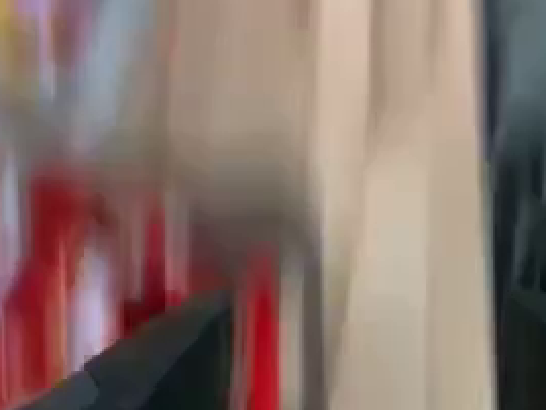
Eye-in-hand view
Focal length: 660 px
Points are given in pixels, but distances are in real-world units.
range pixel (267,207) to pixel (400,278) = 90 mm
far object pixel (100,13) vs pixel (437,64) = pixel (437,64)
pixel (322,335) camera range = 343 mm
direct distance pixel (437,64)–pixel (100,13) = 234 mm
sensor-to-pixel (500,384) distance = 388 mm
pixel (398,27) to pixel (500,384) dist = 236 mm
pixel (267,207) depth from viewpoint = 349 mm
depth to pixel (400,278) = 377 mm
